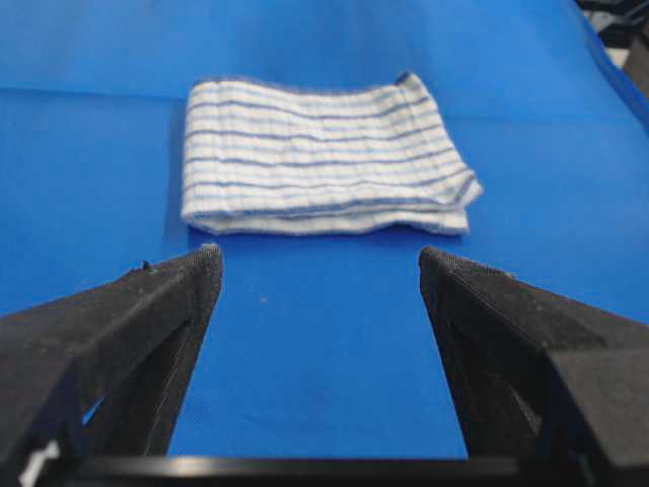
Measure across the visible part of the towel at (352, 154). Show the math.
Physical size ≈ 18.2 cm
Edges: (184, 154), (458, 154)
Size in pixels = 458 - 184 = 274 px
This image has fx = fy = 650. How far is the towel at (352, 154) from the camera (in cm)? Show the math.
Depth = focal length × physical size / size in pixels = 650 × 18.2 / 274 = 43.2 cm
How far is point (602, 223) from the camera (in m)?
0.427
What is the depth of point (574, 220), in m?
0.426
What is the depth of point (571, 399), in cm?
8.7
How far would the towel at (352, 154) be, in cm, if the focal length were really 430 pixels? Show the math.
Depth = focal length × physical size / size in pixels = 430 × 18.2 / 274 = 28.6 cm
